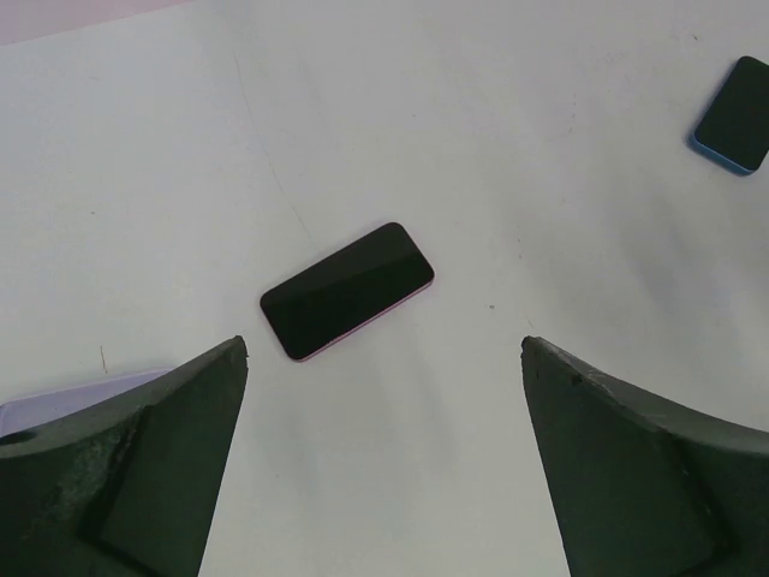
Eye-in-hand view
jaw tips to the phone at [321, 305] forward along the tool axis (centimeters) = 17.1
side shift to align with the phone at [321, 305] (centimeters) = 5.6 to the left
